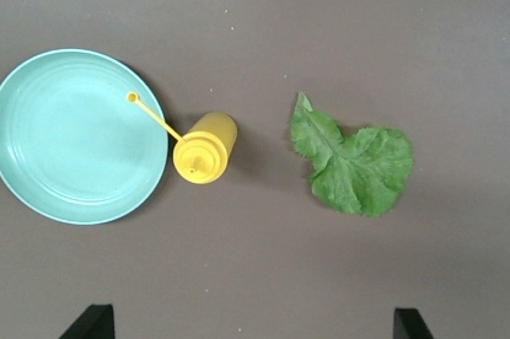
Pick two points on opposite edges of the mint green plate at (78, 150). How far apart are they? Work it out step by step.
Physical size ≈ 19.7 cm
Edges: (78, 49), (78, 222)
Apparent size = 222 - 49 = 173 px
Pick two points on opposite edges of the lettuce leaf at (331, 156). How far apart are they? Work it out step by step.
Physical size ≈ 14.3 cm
Edges: (292, 141), (404, 185)
Apparent size = √((404 - 292)² + (185 - 141)²) = 120 px
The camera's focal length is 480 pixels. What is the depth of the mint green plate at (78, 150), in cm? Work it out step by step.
Distance from the camera = focal length · physical size / apparent size = 480 · 19.7 / 173 = 54.7 cm
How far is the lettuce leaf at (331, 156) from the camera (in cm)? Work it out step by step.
Distance from the camera = focal length · physical size / apparent size = 480 · 14.3 / 120 = 57.2 cm
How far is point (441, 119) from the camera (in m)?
0.561
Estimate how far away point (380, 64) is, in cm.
54.7
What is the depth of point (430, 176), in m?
0.574
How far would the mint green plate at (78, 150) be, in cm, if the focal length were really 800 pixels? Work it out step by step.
Distance from the camera = focal length · physical size / apparent size = 800 · 19.7 / 173 = 91.1 cm
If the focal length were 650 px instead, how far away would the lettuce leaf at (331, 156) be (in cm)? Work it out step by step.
Distance from the camera = focal length · physical size / apparent size = 650 · 14.3 / 120 = 77.5 cm
